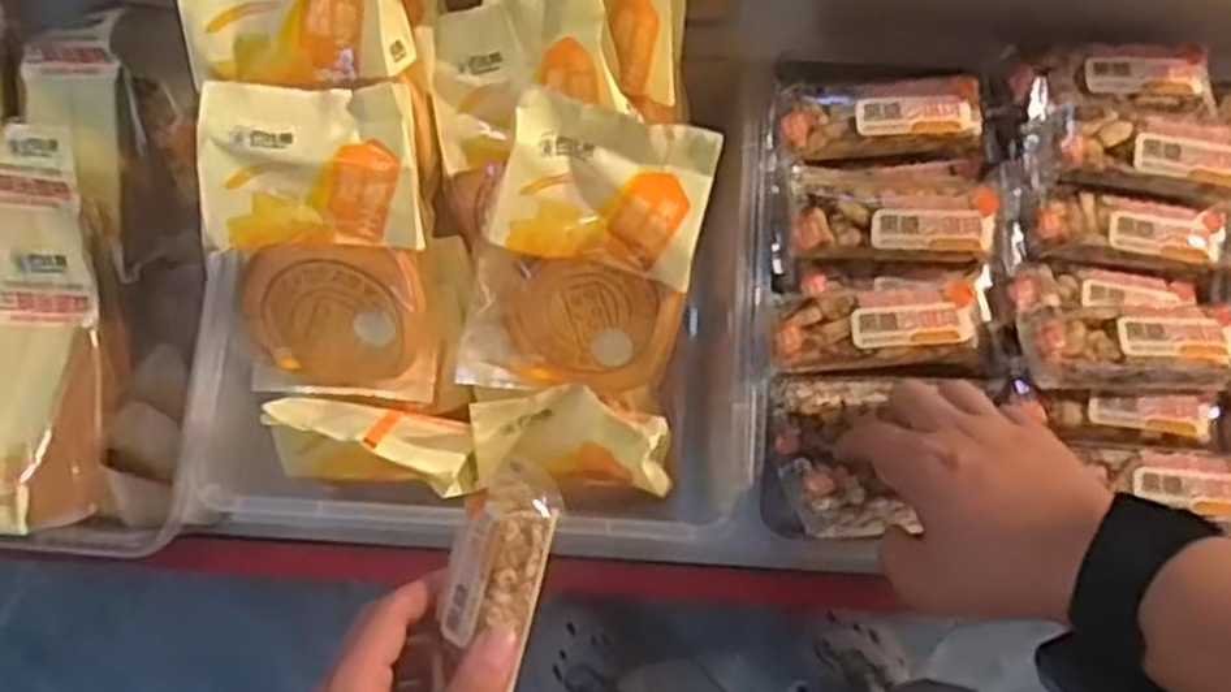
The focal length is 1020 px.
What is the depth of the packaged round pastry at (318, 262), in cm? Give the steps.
Endpoints: (298, 90), (334, 394)
Physical span ~ 16.4 cm
Span in the image = sqrt((334 - 298)**2 + (394 - 90)**2) = 306 px
Distance from the camera = focal length * physical span / span in the image = 1020 * 16.4 / 306 = 54.7 cm
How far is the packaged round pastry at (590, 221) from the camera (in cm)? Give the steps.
Endpoints: (594, 105), (525, 389)
Physical span ~ 15.5 cm
Span in the image = sqrt((594 - 525)**2 + (389 - 105)**2) = 292 px
Distance from the camera = focal length * physical span / span in the image = 1020 * 15.5 / 292 = 54.1 cm
